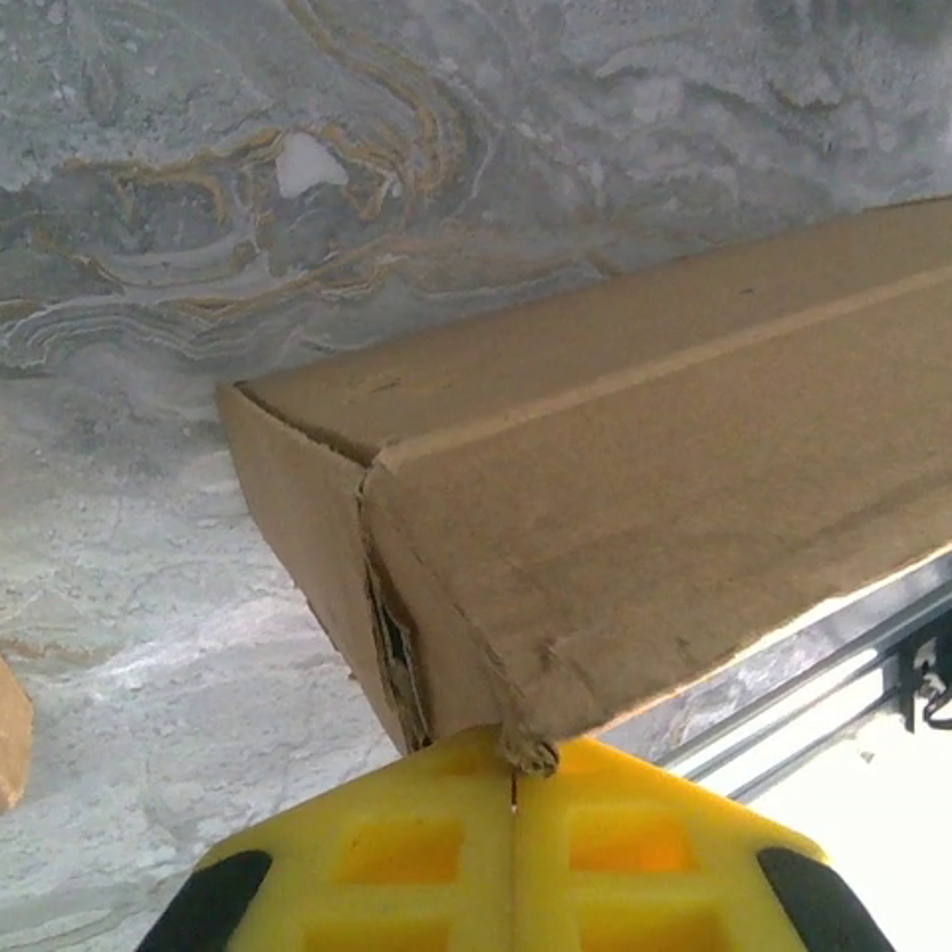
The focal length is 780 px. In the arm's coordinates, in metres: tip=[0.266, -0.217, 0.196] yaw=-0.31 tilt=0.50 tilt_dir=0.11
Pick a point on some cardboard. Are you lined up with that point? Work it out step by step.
Cardboard: pixel (542, 510)
Spot straight below the gripper: (440, 687)
Gap right in the picture ≈ 0.014 m
Gap up in the picture ≈ 0.026 m
Picture right, in the arm's axes = (cos(yaw), sin(yaw)) = (cos(-0.31), sin(-0.31)) = (0.952, -0.305)
Picture up, in the arm's axes = (-sin(yaw), cos(yaw)) = (0.305, 0.952)
Move = gap right * picture right + gap up * picture up = 0.014 * (0.952, -0.305) + 0.026 * (0.305, 0.952) = (0.021, 0.020) m
Target = tip + move = (0.266, -0.217) + (0.021, 0.020) = (0.287, -0.197) m
Distance to move = sqrt(0.021^2 + 0.020^2) = 0.029 m
Lined up (within 0.02 m)? 0.029 >= 0.02, so no
